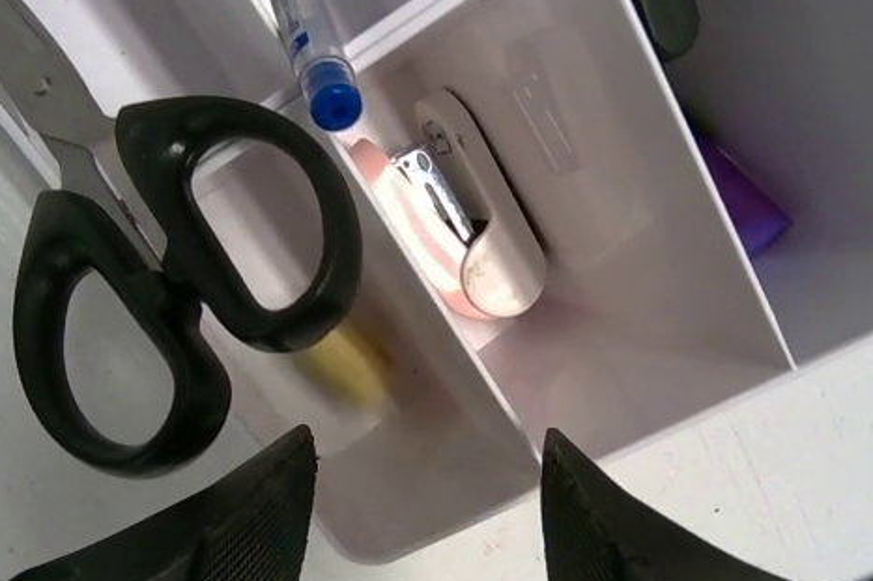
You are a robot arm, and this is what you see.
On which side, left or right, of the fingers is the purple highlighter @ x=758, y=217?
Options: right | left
right
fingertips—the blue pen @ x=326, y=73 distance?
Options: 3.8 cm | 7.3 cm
7.3 cm
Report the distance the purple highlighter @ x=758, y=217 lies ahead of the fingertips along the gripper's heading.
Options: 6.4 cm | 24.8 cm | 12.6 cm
6.4 cm
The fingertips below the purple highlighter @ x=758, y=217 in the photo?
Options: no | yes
yes
